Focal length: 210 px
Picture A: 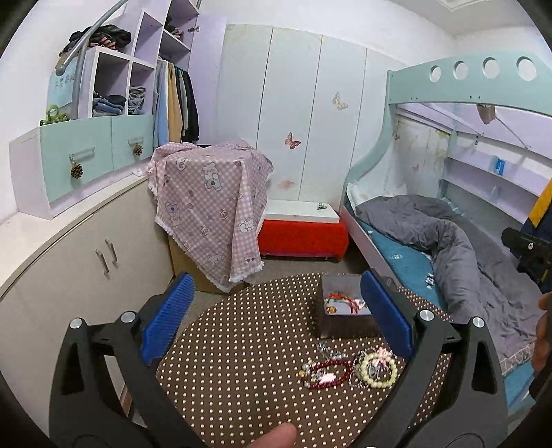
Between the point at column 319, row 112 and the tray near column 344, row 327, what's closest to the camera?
tray near column 344, row 327
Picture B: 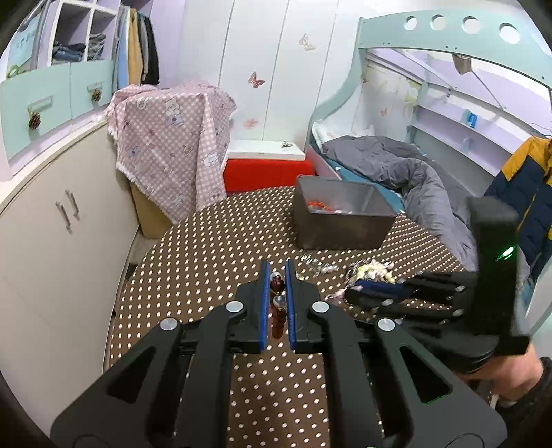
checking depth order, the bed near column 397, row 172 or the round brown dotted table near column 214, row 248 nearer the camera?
round brown dotted table
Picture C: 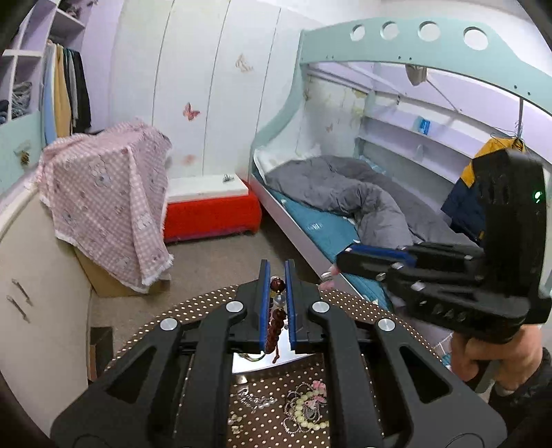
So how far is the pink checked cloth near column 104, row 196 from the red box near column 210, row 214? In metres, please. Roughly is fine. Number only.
0.8
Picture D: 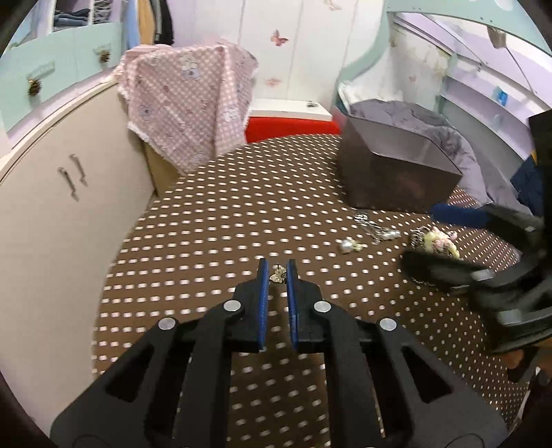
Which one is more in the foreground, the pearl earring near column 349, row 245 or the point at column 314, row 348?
point at column 314, row 348
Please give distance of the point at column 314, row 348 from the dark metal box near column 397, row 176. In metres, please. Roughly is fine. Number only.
0.2
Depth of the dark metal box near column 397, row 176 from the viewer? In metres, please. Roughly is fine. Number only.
0.2
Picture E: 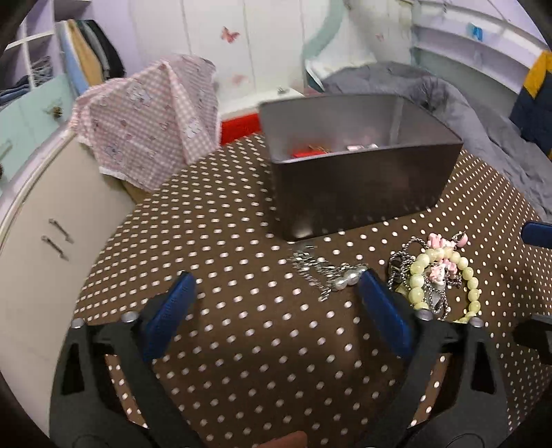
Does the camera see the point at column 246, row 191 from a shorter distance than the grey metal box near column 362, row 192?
no
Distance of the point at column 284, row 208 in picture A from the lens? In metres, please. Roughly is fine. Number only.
1.6
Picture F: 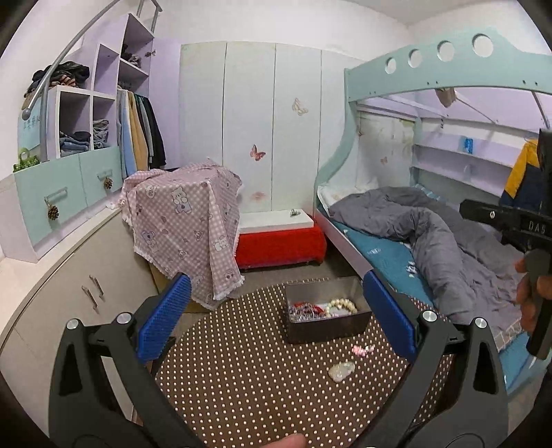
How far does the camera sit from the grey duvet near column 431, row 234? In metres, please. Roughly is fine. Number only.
0.9
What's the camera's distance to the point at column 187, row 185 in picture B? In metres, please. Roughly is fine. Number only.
0.9
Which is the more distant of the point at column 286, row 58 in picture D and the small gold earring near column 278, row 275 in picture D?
point at column 286, row 58 in picture D
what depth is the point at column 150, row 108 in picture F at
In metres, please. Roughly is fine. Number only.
1.1
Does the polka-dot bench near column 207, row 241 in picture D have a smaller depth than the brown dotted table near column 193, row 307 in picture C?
yes
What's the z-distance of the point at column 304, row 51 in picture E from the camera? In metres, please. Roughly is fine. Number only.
1.2
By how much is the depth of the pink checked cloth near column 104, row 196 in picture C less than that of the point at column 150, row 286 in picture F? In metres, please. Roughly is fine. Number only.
0.4
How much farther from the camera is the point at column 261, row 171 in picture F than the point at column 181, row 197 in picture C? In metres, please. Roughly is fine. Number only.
0.4
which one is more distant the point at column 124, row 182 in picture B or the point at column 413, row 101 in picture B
point at column 413, row 101 in picture B
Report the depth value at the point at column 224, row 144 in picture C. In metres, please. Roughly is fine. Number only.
1.5
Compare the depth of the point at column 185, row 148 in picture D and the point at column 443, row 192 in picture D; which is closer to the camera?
point at column 443, row 192 in picture D
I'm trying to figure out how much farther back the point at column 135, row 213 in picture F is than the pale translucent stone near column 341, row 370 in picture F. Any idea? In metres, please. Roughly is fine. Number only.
0.6
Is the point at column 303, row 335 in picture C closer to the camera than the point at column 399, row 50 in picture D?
yes
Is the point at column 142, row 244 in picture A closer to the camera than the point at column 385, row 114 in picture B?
yes
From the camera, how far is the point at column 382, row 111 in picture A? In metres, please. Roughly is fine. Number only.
1.5
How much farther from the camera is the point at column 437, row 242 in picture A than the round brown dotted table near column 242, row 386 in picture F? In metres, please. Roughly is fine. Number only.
0.7
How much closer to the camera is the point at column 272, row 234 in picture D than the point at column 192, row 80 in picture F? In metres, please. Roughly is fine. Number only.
1.1
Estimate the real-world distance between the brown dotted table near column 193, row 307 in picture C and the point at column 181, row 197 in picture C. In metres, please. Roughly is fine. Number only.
1.1
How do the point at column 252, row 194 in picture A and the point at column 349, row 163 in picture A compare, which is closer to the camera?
point at column 252, row 194 in picture A
